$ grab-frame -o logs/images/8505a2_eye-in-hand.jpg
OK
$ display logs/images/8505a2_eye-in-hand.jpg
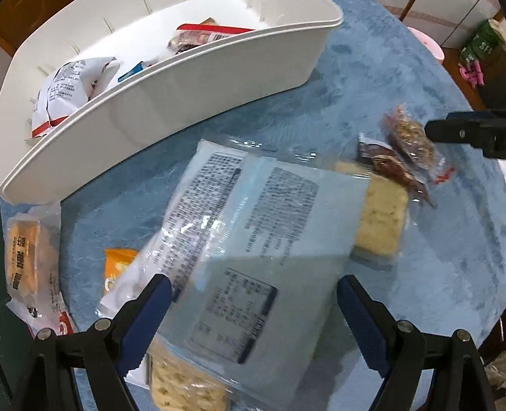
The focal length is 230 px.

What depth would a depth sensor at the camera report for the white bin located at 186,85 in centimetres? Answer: The camera is 12.9 centimetres from the white bin located at 186,85.
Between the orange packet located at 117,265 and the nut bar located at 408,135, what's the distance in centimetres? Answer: About 26.9 centimetres, straight-line.
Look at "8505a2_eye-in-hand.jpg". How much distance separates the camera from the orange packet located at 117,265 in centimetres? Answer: It's roughly 15.1 centimetres from the lens.
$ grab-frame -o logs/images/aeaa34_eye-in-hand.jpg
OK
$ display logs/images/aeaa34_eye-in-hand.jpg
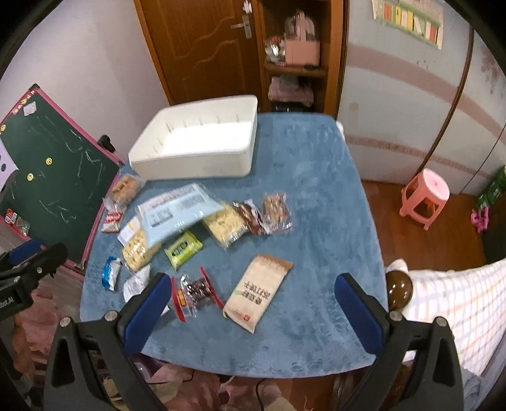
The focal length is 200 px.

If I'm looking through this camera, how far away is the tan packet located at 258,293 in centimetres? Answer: 30.3 centimetres or so.
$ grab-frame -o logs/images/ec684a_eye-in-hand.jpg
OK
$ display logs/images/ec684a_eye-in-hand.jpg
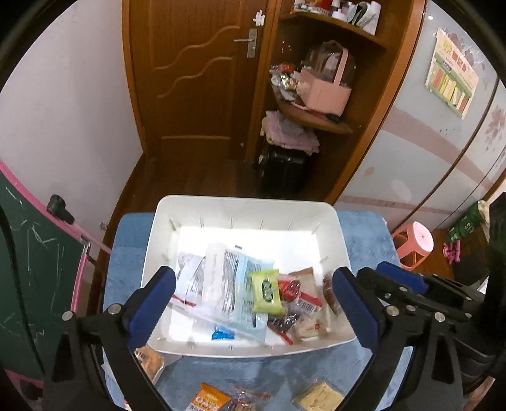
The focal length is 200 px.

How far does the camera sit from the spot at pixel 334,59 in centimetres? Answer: I'd estimate 51.4 centimetres.
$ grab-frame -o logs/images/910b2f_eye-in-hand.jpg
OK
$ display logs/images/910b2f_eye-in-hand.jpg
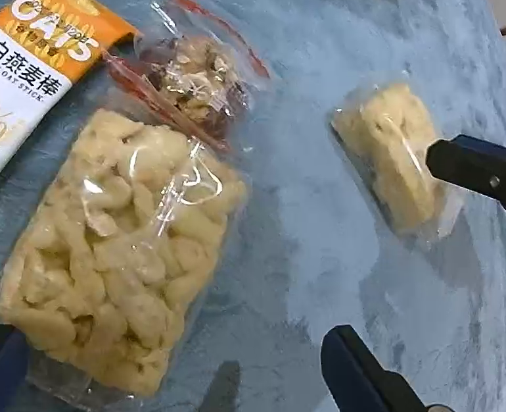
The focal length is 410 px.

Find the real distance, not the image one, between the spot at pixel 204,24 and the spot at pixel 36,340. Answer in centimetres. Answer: I'd say 15.4 centimetres.
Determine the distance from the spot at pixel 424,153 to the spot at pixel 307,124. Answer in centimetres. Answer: That's roughly 6.8 centimetres.
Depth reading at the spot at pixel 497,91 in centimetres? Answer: Somewhere near 35.2 centimetres.
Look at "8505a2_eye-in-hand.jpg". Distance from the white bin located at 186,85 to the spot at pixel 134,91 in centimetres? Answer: My estimate is 3.4 centimetres.
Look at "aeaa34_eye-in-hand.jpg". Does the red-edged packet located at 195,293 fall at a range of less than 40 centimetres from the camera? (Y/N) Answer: Y
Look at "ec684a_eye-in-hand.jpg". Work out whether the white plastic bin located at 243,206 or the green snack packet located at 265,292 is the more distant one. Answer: I'd go with the white plastic bin.
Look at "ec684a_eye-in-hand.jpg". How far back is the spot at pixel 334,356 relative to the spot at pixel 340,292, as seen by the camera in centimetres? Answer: Just about 16.3 centimetres.
